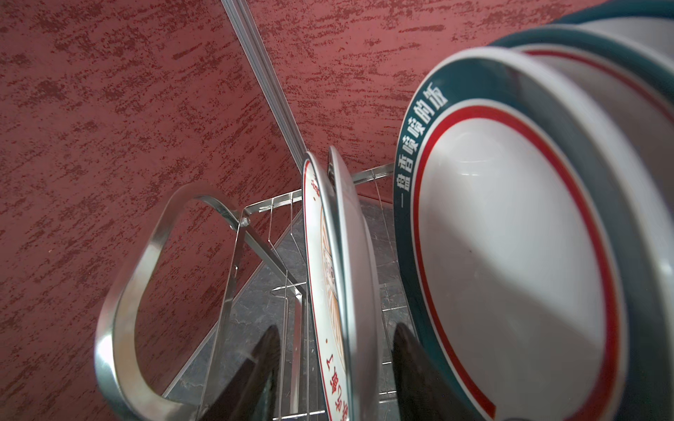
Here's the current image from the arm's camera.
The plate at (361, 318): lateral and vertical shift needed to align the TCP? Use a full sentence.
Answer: Centering the claw on the plate at (361, 318) means moving it 0.4 inches right and 0.8 inches up.
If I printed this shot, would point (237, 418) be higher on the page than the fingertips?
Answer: No.
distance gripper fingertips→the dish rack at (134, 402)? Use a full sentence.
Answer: The separation between the fingertips and the dish rack measures 4.5 inches.
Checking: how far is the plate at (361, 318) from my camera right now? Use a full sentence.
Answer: The z-distance from the camera to the plate at (361, 318) is 3.1 inches.
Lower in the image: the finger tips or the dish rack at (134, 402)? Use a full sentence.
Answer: The dish rack at (134, 402) is lower in the image.
